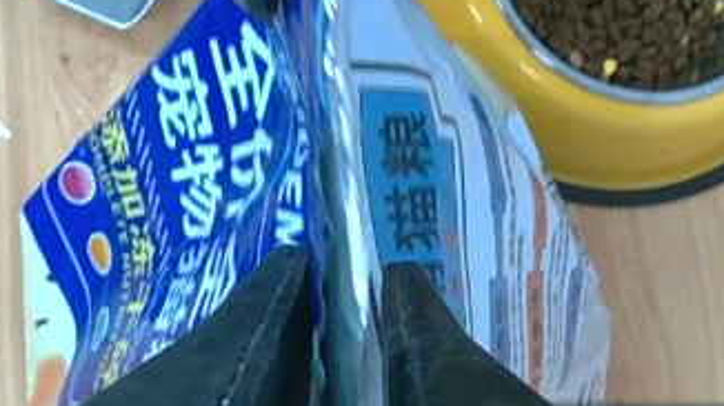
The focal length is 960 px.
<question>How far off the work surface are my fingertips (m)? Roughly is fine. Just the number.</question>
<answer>0.26</answer>
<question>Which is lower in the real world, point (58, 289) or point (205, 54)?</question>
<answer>point (58, 289)</answer>
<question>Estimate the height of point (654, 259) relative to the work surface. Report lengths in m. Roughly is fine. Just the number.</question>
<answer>0.00</answer>
